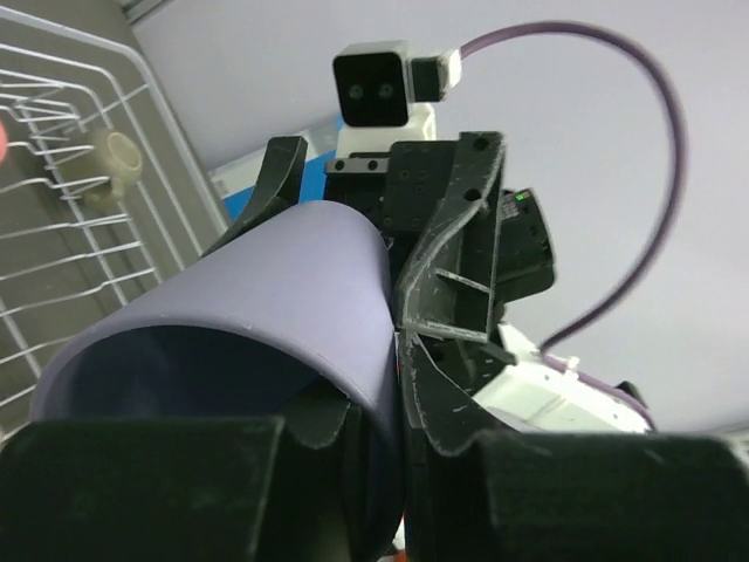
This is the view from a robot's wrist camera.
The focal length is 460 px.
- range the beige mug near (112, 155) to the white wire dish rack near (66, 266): 0.116 m
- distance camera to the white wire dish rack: 0.433 m
